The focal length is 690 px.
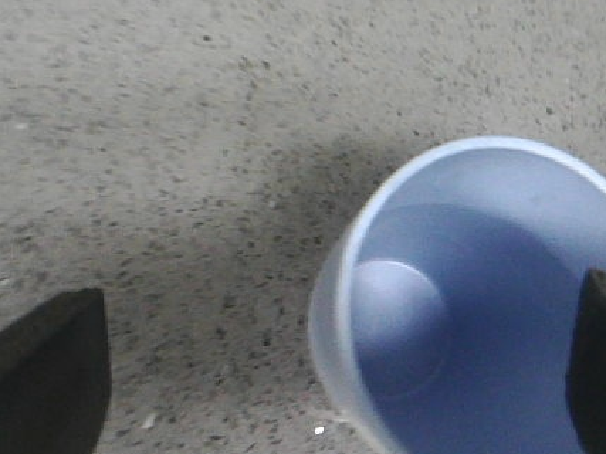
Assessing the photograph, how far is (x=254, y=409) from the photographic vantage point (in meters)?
0.240

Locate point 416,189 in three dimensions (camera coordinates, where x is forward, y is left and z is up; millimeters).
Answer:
(179, -29, 10)

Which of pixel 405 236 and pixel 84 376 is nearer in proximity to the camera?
pixel 84 376

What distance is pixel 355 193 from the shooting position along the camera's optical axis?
0.851 ft

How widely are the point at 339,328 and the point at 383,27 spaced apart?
6.54 inches

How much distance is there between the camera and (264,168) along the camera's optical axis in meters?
0.256

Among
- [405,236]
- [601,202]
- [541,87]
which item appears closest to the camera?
[601,202]

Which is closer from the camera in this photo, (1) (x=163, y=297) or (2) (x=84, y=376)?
(2) (x=84, y=376)

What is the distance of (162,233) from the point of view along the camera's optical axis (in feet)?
0.806

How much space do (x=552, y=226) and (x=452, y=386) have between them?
0.074 meters

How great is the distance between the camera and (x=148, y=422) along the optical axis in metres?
0.234

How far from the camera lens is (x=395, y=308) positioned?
25.3 centimetres

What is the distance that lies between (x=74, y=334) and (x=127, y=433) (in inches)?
5.90

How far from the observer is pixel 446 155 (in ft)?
0.509

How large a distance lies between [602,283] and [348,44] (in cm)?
19.1

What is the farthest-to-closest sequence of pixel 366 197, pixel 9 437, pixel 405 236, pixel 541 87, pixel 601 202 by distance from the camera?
pixel 541 87 > pixel 366 197 > pixel 405 236 > pixel 601 202 > pixel 9 437

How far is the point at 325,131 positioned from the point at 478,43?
7.7 centimetres

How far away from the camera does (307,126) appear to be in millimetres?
261

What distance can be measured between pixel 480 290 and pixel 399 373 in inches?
1.72

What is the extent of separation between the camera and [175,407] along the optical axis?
23.6cm

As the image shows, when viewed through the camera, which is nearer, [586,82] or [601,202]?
[601,202]

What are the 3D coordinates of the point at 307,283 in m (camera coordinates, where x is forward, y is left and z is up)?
(0.251, -0.002, -0.020)

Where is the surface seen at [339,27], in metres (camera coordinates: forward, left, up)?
(0.271, -0.015, 0.079)
